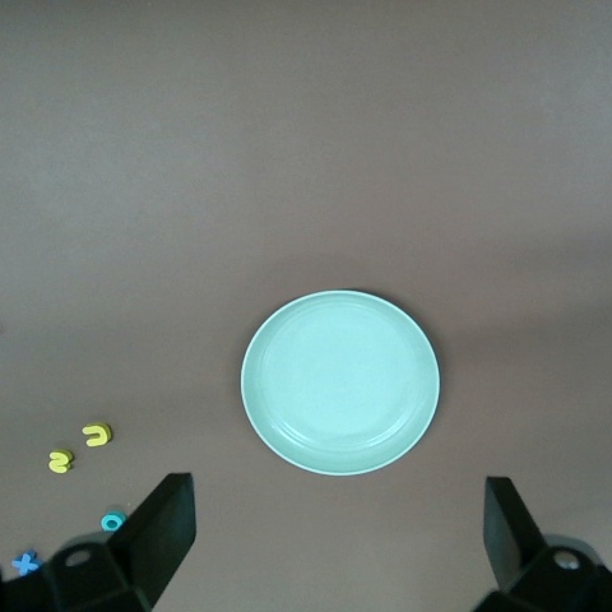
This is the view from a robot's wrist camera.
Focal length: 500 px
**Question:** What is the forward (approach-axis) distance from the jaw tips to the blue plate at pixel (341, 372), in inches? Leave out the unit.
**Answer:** 13.6

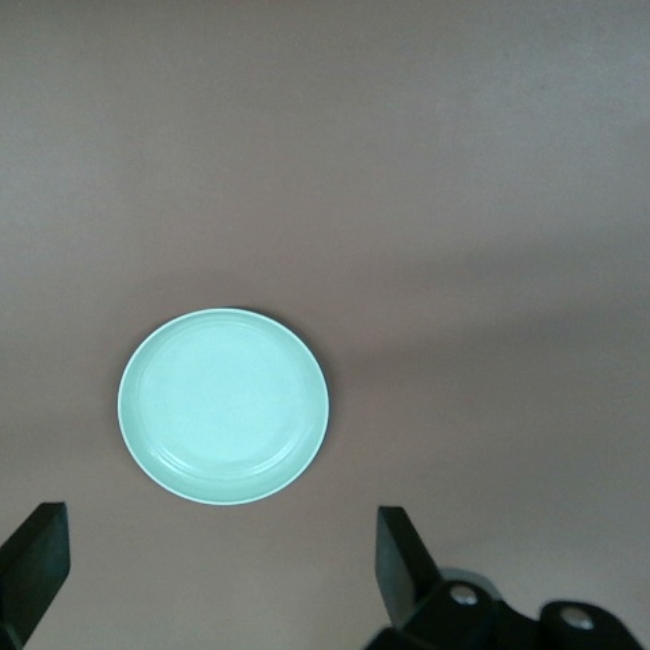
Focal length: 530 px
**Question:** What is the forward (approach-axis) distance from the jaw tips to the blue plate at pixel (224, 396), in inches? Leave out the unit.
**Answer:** 13.6

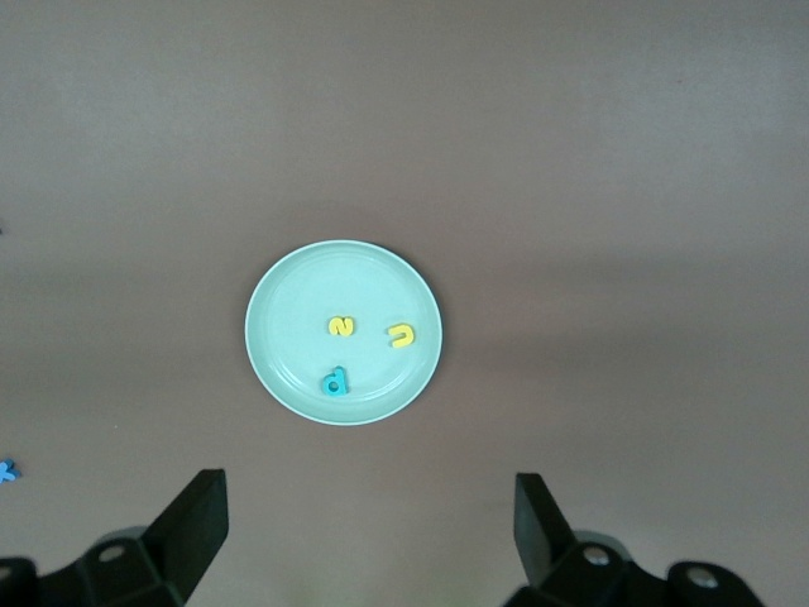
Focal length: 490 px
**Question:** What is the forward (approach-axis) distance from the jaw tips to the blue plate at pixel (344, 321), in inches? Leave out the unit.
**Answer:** 13.7

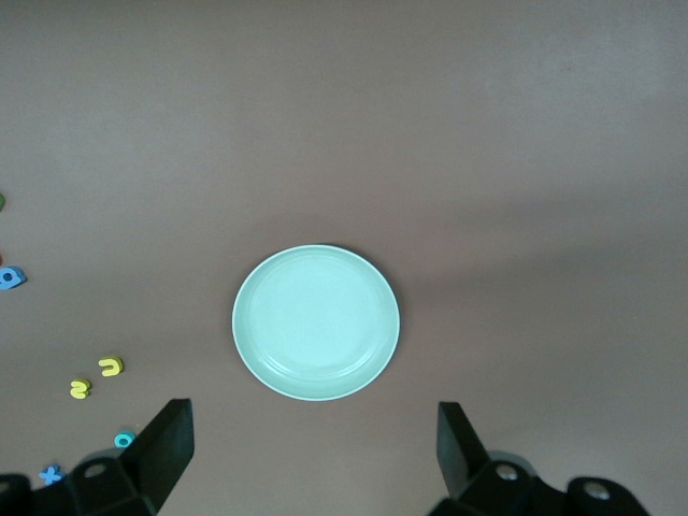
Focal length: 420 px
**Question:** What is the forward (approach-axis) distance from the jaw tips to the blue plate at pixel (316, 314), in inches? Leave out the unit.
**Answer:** 13.6

